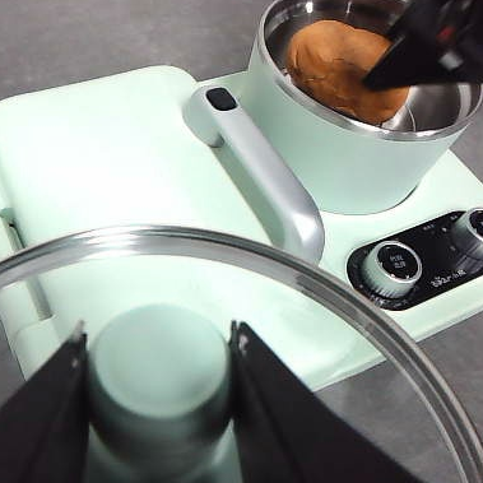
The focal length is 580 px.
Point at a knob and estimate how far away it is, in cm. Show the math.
Pixel: (393, 265)
Edge pixels: (379, 295), (404, 244)
Size in pixels = sqrt((404 - 379)**2 + (295 - 244)**2) = 57 px
Actual size ~ 3.8 cm
Distance from the camera = focal length * actual size / size in pixels = 580 * 3.8 / 57 = 38.7 cm
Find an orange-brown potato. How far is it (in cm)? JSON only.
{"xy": [330, 55], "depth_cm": 40.2}
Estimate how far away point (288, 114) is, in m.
0.38
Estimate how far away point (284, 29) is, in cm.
43.1
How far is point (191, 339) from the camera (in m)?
0.11
